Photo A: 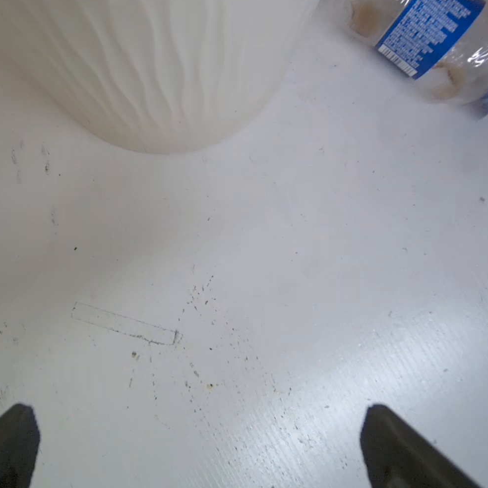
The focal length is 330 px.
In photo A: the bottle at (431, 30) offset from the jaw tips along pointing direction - 198 mm
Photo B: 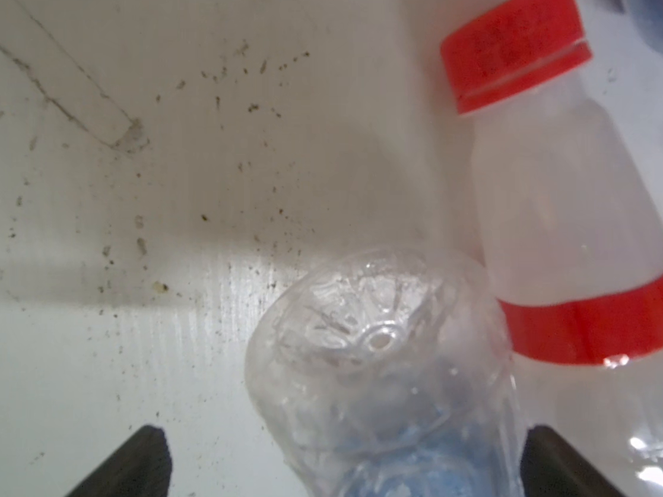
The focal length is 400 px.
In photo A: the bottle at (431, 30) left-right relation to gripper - right
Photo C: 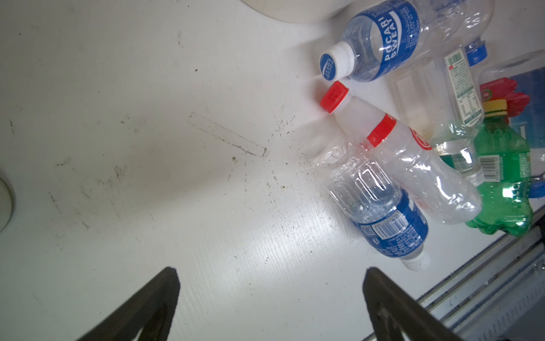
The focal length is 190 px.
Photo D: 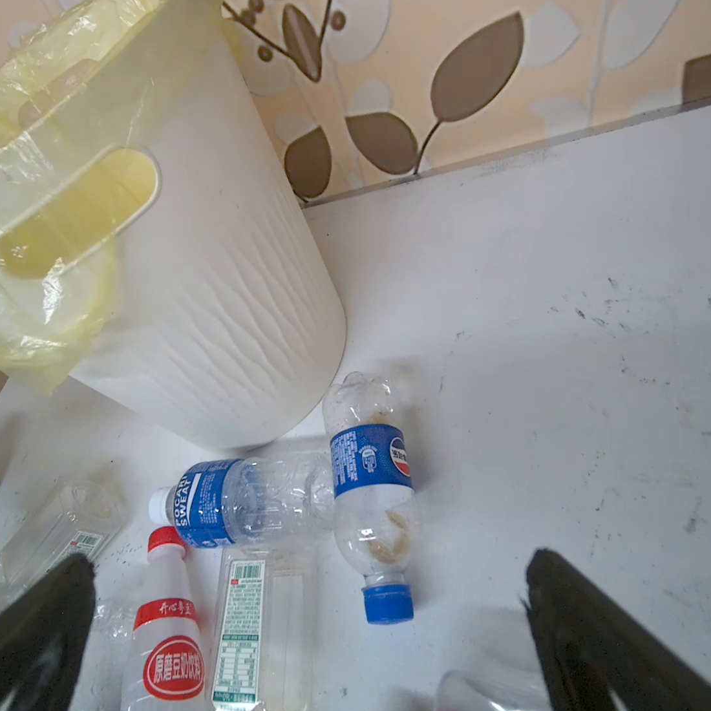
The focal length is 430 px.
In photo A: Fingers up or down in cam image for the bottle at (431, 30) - up
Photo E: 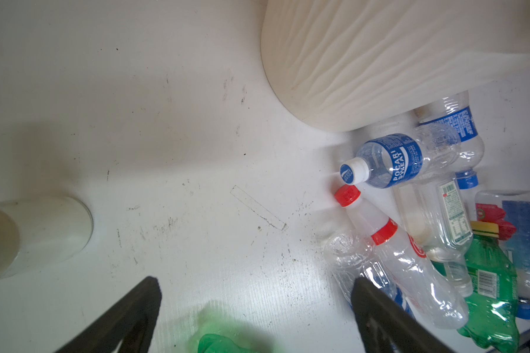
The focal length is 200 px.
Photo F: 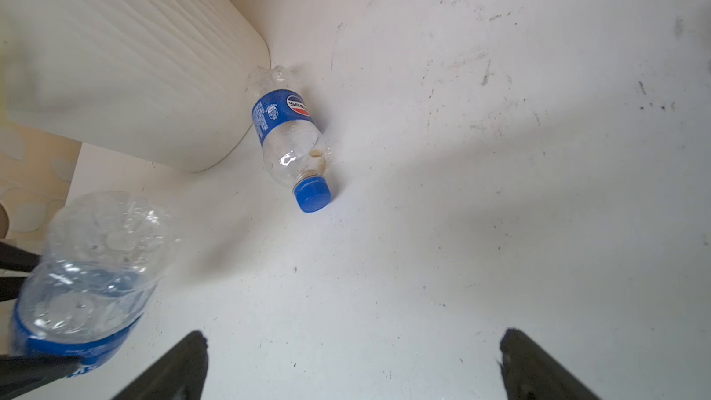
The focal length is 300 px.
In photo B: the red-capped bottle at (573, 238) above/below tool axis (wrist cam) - up by 46 mm
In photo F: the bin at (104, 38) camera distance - 243 mm
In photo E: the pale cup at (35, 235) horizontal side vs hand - left
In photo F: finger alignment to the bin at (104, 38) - left by 207 mm and up by 78 mm
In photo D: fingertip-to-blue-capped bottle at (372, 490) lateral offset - right by 42 mm
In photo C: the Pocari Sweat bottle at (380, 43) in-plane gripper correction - right by 101 mm and up by 106 mm
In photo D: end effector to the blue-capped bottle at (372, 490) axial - 154 mm
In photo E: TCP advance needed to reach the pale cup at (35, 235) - 53 mm
